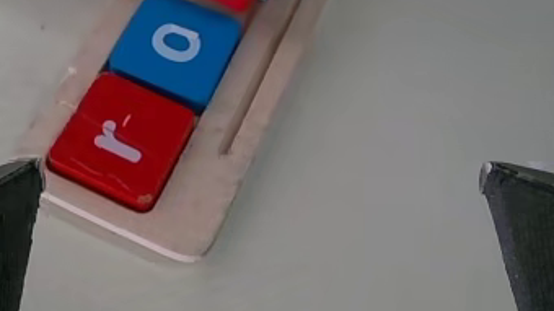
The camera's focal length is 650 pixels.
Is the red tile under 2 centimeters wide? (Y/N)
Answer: N
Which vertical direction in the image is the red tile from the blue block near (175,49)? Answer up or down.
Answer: down
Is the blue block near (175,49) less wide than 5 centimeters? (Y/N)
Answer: Y
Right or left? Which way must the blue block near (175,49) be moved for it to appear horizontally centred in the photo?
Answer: right
